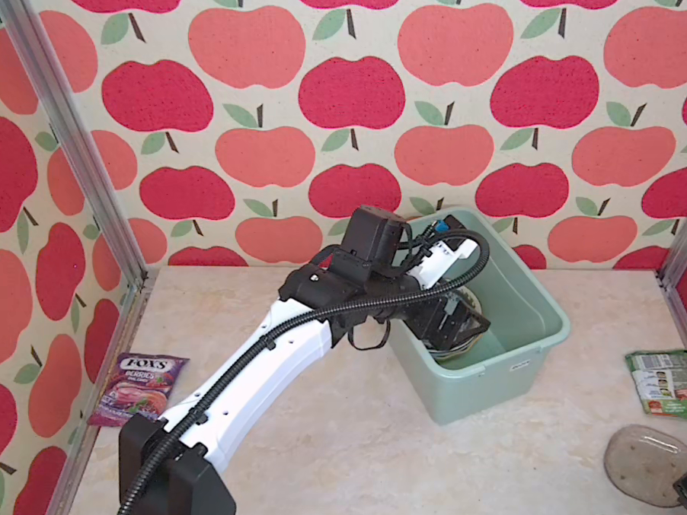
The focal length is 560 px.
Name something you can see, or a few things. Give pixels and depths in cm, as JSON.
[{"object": "green snack packet", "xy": [685, 395], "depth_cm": 102.1}]
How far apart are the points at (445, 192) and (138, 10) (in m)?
0.61
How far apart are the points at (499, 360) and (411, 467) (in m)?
0.24
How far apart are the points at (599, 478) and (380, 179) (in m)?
0.67
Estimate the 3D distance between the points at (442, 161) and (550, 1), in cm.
31.5
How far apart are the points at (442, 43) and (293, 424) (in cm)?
69.4
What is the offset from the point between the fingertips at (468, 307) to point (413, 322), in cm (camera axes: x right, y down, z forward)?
-7.9, 2.1, -6.2
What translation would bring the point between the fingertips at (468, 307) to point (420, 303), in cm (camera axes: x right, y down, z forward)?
-7.3, -0.2, -8.1
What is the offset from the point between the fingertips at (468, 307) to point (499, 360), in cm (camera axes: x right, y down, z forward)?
6.3, 7.9, 8.8
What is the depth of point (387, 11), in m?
0.88
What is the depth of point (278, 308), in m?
0.57
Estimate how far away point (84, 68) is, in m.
0.92
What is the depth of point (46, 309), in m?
0.93
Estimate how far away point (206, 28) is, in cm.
88.8
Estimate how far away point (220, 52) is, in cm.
91.4
